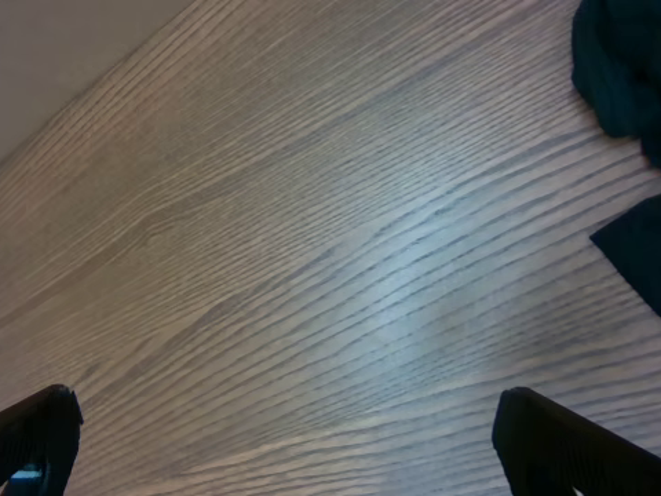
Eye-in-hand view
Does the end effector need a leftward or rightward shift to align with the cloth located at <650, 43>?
For the cloth located at <650, 43>, it's right.
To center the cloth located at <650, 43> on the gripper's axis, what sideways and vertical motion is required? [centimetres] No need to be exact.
Move the gripper 20 centimetres to the right and 7 centimetres up.
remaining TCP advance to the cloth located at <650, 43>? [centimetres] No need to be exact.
Close to 20 centimetres.
